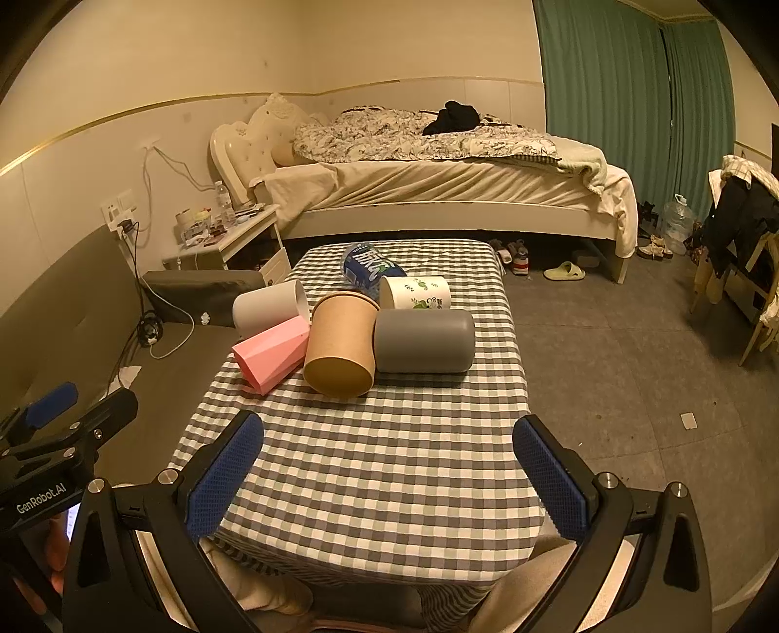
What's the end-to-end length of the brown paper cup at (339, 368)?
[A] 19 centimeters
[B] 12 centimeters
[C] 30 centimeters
B
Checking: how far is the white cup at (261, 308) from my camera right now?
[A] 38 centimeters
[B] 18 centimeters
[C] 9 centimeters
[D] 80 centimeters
A
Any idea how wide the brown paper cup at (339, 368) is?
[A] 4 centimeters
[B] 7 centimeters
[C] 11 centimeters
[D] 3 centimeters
B
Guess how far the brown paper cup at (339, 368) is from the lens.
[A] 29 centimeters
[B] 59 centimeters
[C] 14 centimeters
A
